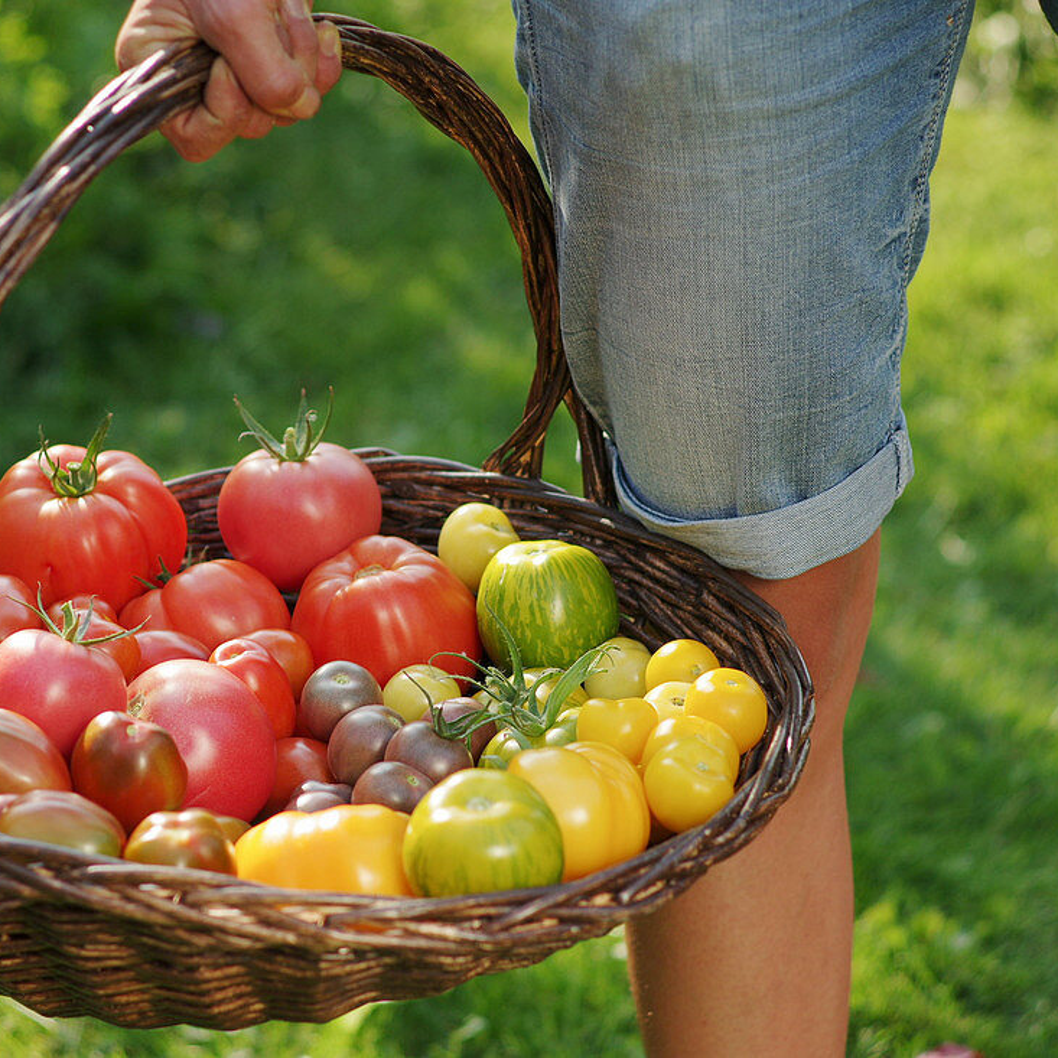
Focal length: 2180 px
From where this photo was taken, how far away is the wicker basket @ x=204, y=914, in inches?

30.6in

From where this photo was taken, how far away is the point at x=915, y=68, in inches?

35.6in

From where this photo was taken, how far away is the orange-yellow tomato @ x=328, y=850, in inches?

33.1in

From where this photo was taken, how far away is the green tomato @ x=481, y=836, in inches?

32.3in

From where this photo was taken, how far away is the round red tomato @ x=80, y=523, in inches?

40.8in

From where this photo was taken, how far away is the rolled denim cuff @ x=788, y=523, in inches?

37.7in

